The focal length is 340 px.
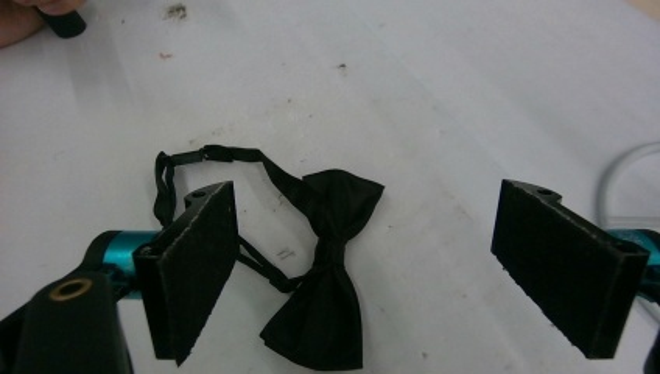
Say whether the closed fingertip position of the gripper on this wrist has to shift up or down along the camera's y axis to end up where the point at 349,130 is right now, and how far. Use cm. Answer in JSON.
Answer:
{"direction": "up", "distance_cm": 4.3}

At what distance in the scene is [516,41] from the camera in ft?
0.862

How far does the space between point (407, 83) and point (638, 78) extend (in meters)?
0.166

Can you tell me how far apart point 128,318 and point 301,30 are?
0.761 feet

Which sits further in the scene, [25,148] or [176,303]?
[25,148]

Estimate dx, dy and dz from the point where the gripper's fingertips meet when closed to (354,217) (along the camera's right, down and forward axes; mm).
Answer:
(4, 10, 65)

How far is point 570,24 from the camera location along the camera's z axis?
0.271 metres

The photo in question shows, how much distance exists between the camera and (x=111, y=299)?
5.6cm

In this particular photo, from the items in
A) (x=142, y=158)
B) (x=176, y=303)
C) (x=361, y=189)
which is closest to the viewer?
(x=176, y=303)

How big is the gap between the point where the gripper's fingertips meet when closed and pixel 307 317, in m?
0.069

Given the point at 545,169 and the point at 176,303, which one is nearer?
the point at 176,303

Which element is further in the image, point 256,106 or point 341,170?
point 256,106

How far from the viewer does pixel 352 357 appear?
141 millimetres

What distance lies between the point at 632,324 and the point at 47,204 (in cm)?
32.2

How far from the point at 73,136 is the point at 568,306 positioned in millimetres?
278

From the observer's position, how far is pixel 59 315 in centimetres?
5.2

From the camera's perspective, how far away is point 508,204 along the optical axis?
9.8 cm

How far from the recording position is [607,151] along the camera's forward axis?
21.1 centimetres

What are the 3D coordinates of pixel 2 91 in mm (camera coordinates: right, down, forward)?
(-241, -70, 248)

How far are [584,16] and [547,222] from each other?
28.9 cm

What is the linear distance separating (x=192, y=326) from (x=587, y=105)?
27.2cm

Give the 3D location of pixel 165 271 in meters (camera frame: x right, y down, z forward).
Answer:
(-0.032, 0.017, 0.066)

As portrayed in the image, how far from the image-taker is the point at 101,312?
0.053 metres

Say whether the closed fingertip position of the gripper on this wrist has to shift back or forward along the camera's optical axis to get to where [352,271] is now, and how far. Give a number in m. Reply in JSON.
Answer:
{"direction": "forward", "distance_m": 0.065}

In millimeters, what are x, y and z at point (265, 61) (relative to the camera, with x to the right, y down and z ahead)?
(-49, -94, 256)

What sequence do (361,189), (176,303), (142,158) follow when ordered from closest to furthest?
(176,303)
(361,189)
(142,158)

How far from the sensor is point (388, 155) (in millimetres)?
213
